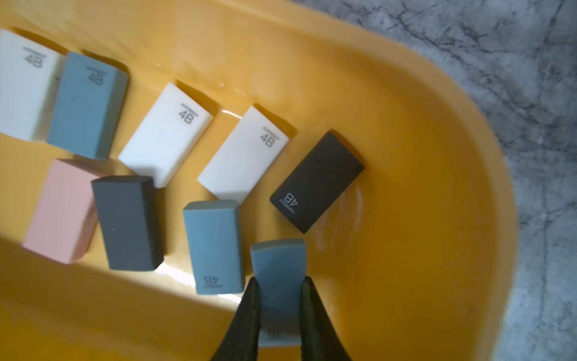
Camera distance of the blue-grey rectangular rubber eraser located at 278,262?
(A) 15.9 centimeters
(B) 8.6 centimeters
(B) 8.6 centimeters

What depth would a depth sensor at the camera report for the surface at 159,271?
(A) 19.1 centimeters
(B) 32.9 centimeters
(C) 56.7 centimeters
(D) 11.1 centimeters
(D) 11.1 centimeters

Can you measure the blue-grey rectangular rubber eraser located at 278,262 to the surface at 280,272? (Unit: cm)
0.4 centimeters.

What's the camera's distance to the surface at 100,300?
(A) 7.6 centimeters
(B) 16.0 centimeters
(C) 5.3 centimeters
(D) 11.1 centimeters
(D) 11.1 centimeters

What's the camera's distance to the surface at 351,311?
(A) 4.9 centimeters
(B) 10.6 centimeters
(B) 10.6 centimeters

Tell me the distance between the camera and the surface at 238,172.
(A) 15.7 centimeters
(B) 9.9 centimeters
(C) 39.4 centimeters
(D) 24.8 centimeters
(B) 9.9 centimeters

